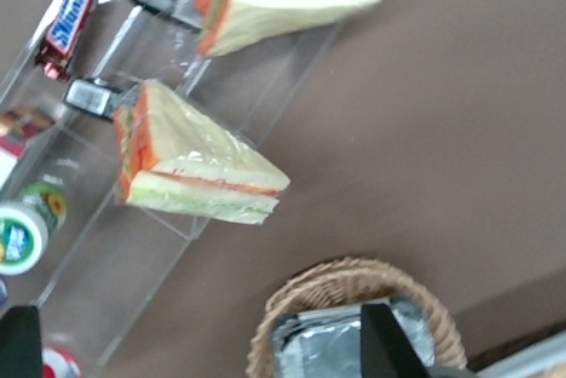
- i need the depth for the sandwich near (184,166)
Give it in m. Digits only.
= 0.359
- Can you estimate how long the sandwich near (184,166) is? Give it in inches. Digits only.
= 5.5
